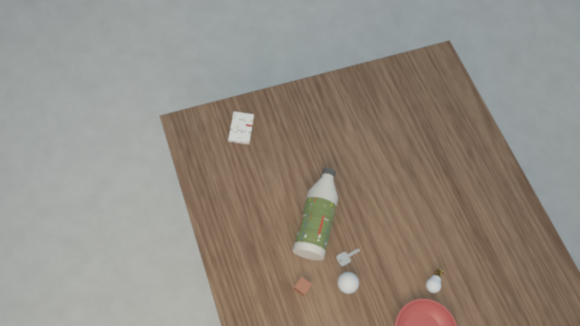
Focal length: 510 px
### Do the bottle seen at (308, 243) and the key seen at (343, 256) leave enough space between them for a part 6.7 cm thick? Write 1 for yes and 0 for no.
0

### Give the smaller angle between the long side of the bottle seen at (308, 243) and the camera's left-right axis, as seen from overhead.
roughly 75 deg

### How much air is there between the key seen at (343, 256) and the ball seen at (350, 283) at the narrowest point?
roughly 2.1 cm

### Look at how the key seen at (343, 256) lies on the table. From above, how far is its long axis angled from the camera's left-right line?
roughly 29 deg

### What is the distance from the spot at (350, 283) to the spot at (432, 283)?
roughly 17.3 cm

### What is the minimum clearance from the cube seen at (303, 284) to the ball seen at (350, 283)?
roughly 5.3 cm

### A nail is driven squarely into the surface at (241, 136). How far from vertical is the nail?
roughly 1 deg

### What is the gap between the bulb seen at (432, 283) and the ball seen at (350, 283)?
roughly 14.3 cm

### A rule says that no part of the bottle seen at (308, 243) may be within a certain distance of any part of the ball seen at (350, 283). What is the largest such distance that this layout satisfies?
roughly 4.6 cm

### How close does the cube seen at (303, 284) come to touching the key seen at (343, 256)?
roughly 7.7 cm

